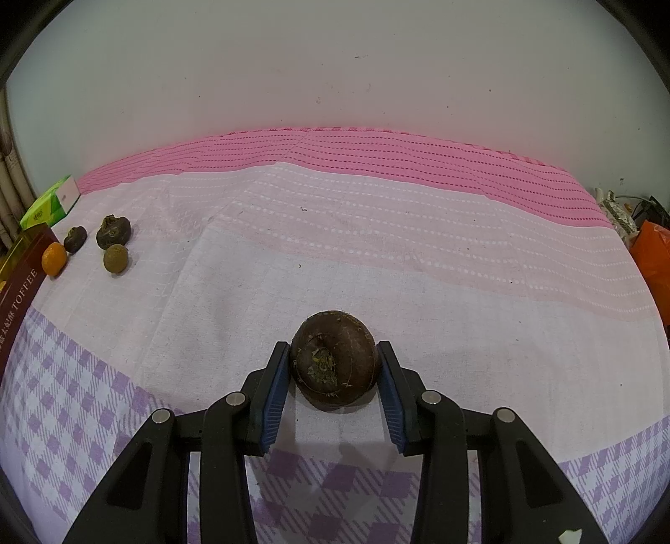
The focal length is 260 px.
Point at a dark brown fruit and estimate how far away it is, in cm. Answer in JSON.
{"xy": [336, 365], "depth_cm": 10.0}
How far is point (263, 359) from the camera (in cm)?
12.1
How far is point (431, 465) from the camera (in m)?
0.050
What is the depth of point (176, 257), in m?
0.171
